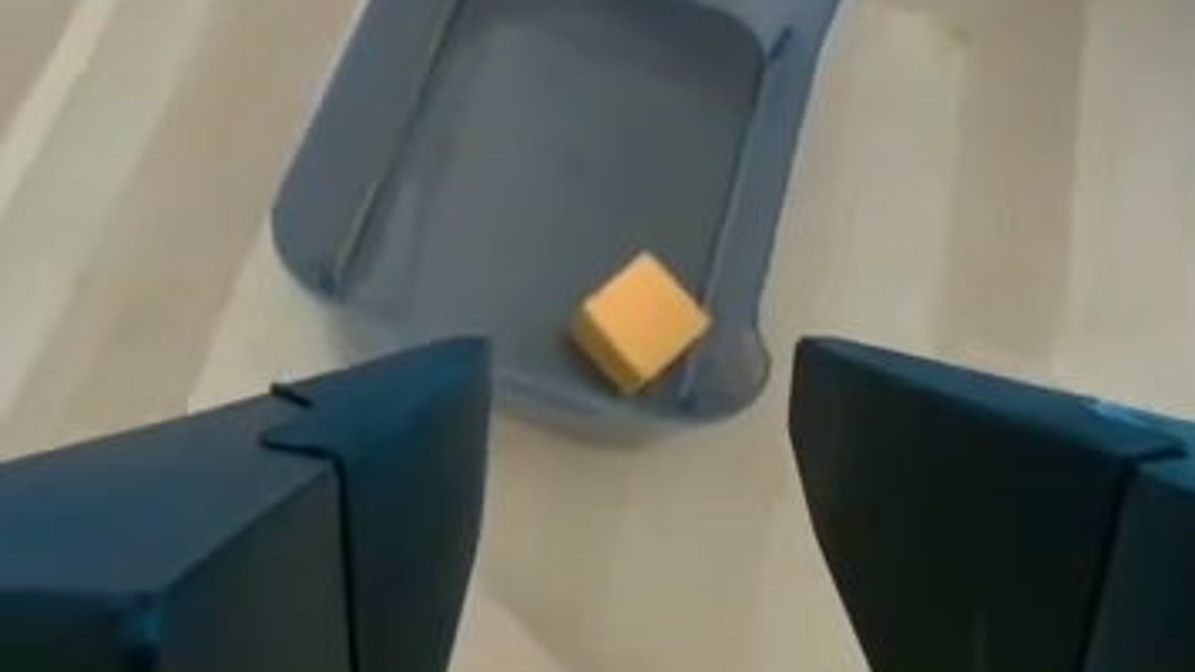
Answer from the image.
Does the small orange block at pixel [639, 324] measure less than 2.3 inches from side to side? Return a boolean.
true

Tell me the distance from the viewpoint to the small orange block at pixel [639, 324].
13.5 inches

